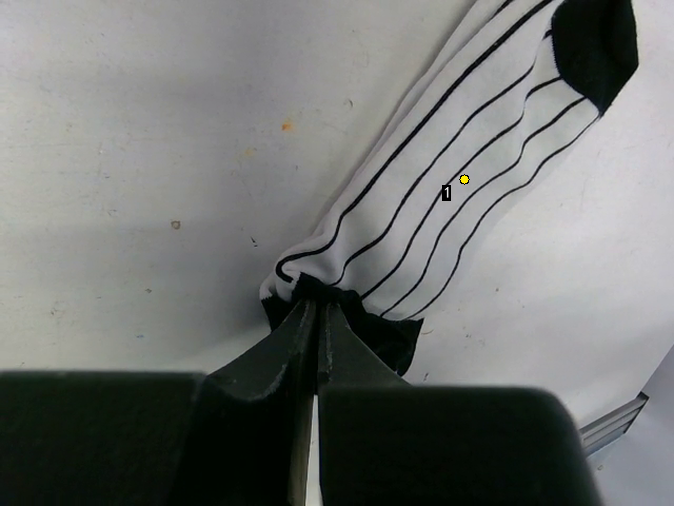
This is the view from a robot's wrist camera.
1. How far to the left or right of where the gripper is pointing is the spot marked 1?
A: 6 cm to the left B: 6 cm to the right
B
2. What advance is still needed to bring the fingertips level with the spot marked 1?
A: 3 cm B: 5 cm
B
